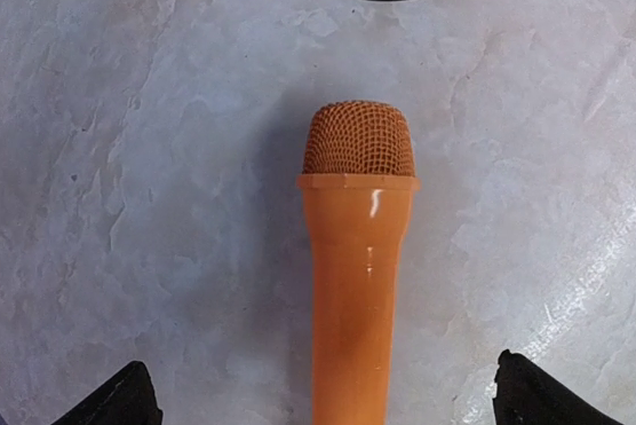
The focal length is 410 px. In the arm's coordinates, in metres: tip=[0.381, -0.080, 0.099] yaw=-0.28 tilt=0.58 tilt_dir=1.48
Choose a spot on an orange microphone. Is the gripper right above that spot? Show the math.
Orange microphone: at (358, 181)
Spot straight below the gripper: (341, 333)
Offset right in the image ≈ 0.009 m
Offset up in the image ≈ 0.057 m
Image right, in the arm's axes = (cos(yaw), sin(yaw)) = (cos(-0.28), sin(-0.28)) = (0.961, -0.276)
Image up, in the arm's axes = (-sin(yaw), cos(yaw)) = (0.276, 0.961)
Move = offset right × image right + offset up × image up = 0.009 × (0.961, -0.276) + 0.057 × (0.276, 0.961) = (0.024, 0.052) m
Goal = tip + move = (0.381, -0.080) + (0.024, 0.052) = (0.405, -0.028) m
Distance to move = √(0.024² + 0.052²) = 0.057 m
Lined up (within 0.02 m)? 0.057 ≥ 0.02, so no
